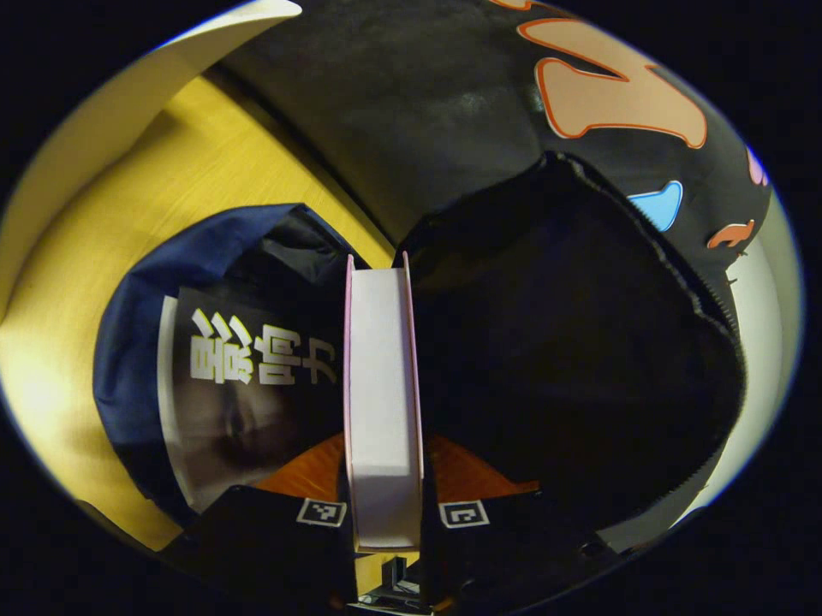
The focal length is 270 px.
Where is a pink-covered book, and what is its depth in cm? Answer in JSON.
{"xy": [378, 377], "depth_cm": 12.3}
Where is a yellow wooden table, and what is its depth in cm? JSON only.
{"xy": [221, 170], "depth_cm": 20.0}
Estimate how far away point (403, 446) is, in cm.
10.5
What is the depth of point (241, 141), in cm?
21.7
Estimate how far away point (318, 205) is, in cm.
35.7
